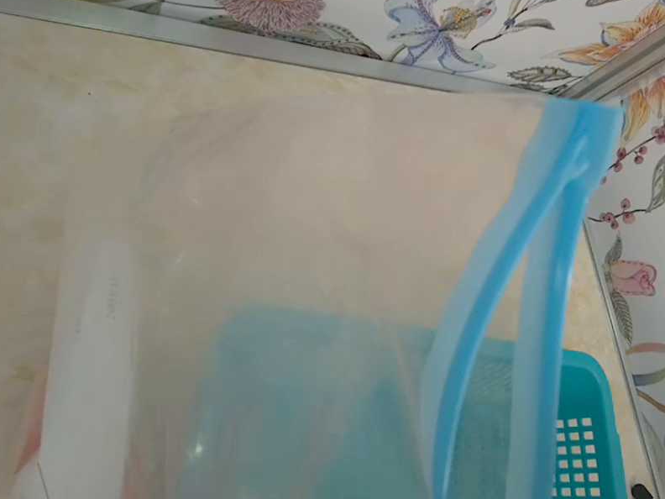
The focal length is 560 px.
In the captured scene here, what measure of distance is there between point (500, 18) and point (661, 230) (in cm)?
34.3

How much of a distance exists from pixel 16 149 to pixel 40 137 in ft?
0.053

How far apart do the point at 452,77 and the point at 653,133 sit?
28.2cm

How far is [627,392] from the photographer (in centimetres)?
63.3

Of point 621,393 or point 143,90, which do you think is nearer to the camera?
point 143,90

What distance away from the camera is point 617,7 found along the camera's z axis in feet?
1.891

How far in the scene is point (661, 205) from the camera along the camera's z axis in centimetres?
67.0

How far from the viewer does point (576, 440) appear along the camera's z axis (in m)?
0.473

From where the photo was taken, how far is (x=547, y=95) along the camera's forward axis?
76.4 cm

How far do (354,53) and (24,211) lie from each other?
1.093 ft

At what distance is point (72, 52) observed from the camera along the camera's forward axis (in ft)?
1.450

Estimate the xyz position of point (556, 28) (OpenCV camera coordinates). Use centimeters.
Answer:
(25.6, -23.7, 59.8)

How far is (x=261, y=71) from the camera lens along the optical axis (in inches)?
20.17

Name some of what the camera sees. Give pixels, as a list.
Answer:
- clear bag (309,397)
- white label panel (82,397)

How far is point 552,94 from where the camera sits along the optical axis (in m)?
0.765

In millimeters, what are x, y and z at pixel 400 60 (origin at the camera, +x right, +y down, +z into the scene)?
(79, -197, 619)
